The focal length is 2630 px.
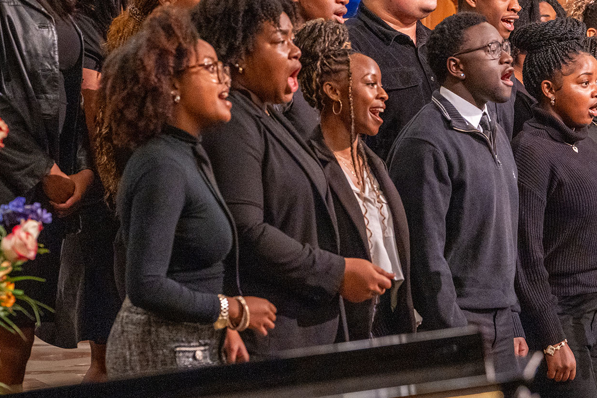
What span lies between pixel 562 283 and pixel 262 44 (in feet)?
6.74

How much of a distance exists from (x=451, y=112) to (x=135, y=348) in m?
2.12

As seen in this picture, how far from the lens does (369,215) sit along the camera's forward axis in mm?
6889

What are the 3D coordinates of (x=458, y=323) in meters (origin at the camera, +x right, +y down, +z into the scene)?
(0.43, 0.34, 7.05)

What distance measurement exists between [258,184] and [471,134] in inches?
60.1

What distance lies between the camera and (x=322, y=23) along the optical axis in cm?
717

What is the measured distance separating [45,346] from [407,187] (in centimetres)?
502

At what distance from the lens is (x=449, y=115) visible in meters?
7.56

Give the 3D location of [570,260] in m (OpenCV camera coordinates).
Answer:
(0.84, 0.19, 8.13)

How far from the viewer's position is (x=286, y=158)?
251 inches

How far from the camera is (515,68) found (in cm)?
955

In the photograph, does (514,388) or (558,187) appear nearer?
(514,388)

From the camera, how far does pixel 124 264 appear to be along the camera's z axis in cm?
636

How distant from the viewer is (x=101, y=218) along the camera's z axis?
7.51m

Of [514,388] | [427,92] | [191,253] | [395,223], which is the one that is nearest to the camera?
[514,388]

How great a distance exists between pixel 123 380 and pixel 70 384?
0.33 ft

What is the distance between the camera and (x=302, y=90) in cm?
710

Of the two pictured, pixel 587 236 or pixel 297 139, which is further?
pixel 587 236

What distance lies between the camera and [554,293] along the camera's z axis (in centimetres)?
818

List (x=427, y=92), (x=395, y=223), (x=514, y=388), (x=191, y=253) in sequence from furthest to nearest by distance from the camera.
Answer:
(x=427, y=92) > (x=395, y=223) > (x=191, y=253) > (x=514, y=388)

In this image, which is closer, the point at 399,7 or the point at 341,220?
the point at 341,220

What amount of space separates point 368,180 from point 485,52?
2.94 ft

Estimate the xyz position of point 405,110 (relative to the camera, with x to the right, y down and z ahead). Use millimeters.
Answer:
(346, -286, 8467)
